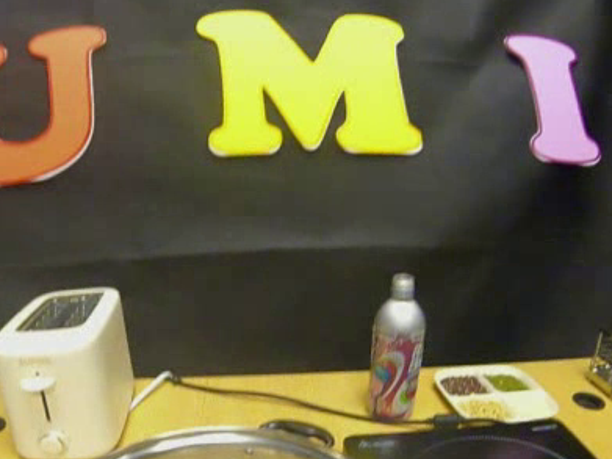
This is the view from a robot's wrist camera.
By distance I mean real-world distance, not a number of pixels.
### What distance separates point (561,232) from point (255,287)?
58.2 centimetres.

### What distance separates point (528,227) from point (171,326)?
66.0 centimetres.

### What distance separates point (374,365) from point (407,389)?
5.1 centimetres.

